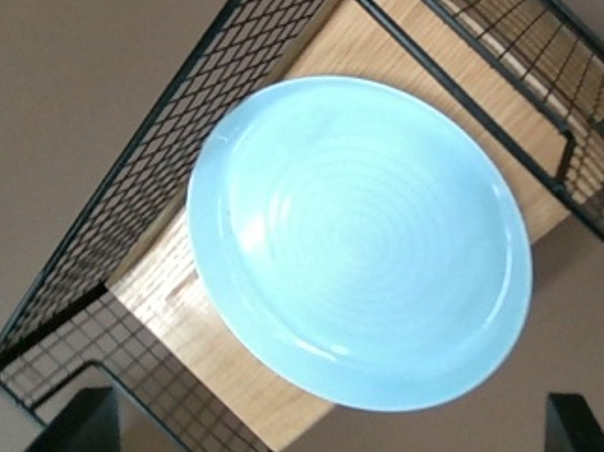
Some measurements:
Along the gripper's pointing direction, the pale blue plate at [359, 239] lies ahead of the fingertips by 170 mm.
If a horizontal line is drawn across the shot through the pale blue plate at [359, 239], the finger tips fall below it.
